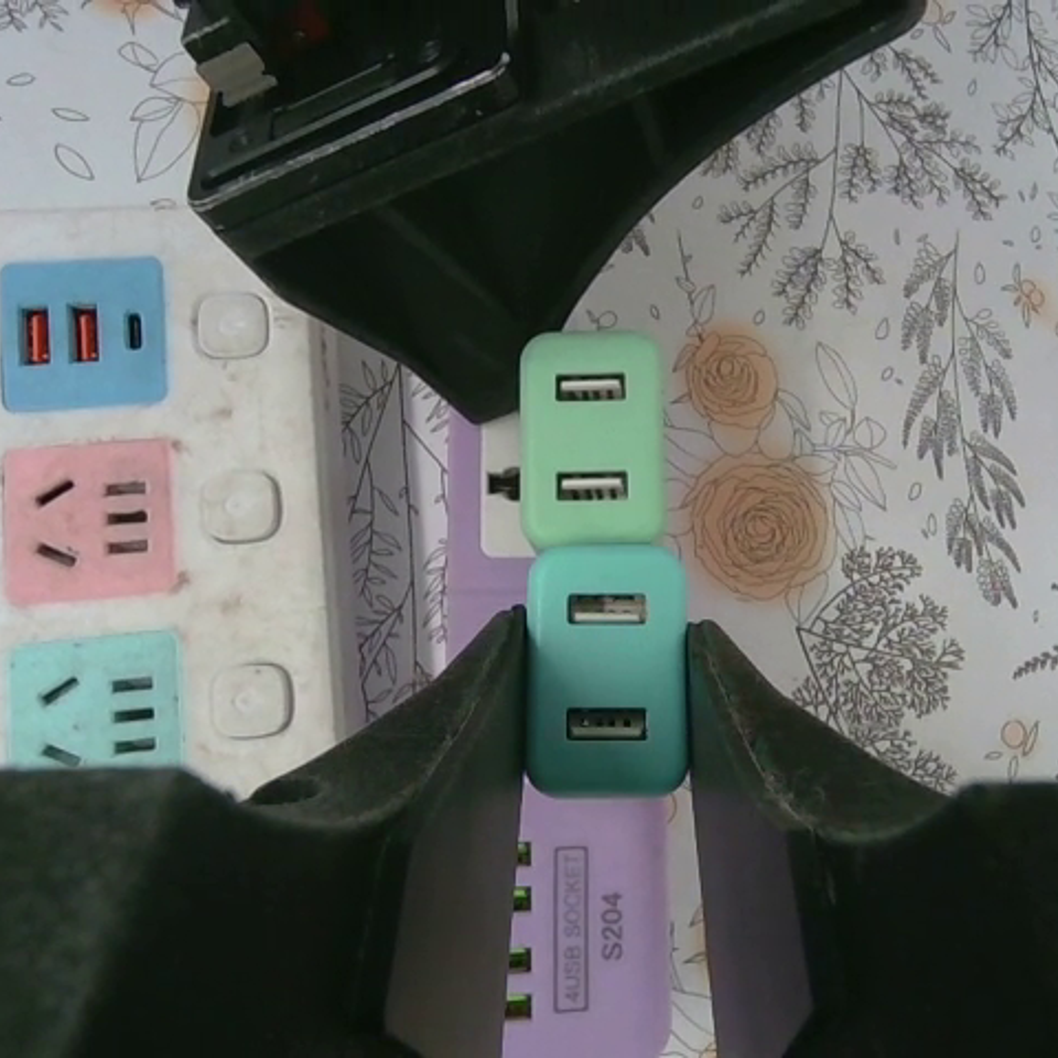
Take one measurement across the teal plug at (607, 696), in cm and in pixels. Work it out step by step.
Physical size ≈ 3.9 cm
Opposite edges: (607, 545), (607, 796)
Apparent size = 796 − 545 = 251 px
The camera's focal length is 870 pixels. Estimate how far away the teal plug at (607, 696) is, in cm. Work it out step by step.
Distance from the camera = focal length × physical size ÷ apparent size = 870 × 3.9 ÷ 251 = 13.5 cm
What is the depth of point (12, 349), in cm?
18.7
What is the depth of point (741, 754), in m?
0.087
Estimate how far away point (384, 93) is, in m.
0.112
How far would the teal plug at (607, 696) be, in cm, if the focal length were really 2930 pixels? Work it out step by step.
Distance from the camera = focal length × physical size ÷ apparent size = 2930 × 3.9 ÷ 251 = 45.5 cm
